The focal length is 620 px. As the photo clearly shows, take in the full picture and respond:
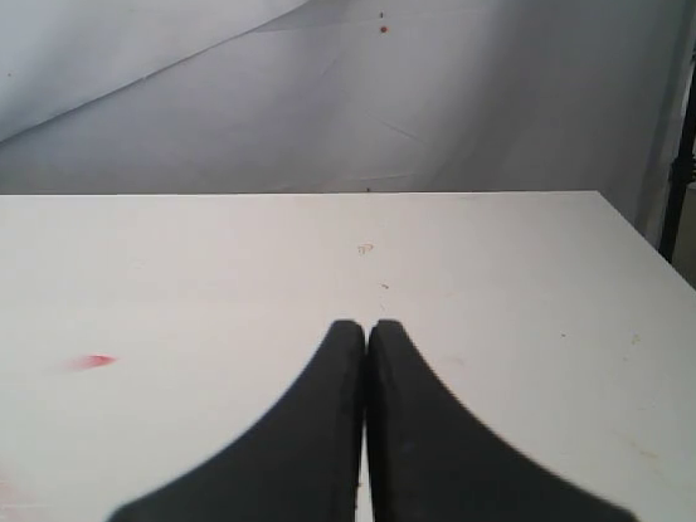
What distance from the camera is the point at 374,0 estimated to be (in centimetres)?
88.1

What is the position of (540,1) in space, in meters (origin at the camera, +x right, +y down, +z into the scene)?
(0.282, -0.380, 0.890)

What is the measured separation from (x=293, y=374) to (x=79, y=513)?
151 mm

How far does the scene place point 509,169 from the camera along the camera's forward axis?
1.017 meters

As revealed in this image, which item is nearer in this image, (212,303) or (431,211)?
(212,303)

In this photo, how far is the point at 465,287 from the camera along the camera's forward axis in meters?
0.534

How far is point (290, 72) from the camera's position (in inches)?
36.29

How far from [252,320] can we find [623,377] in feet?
0.896

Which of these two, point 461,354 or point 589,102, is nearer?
point 461,354

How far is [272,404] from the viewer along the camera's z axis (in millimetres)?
408

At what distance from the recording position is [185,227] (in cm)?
62.8

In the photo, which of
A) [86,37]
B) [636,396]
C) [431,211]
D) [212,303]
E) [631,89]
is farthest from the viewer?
[631,89]

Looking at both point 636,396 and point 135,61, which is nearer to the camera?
point 636,396

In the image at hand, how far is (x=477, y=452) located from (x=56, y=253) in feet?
1.894

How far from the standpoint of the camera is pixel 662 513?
0.340m

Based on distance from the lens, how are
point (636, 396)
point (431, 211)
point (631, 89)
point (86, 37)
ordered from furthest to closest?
point (631, 89) > point (86, 37) > point (431, 211) > point (636, 396)

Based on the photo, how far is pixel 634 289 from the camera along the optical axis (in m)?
0.537

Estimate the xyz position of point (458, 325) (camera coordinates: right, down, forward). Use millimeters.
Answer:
(86, 50, 487)

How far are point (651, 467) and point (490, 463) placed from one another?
1.156 ft

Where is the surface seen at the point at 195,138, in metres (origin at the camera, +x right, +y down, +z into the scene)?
(-0.237, -0.190, 0.962)

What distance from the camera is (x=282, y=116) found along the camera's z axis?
0.955 metres

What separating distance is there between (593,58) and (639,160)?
0.642 ft

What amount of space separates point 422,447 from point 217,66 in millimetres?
914
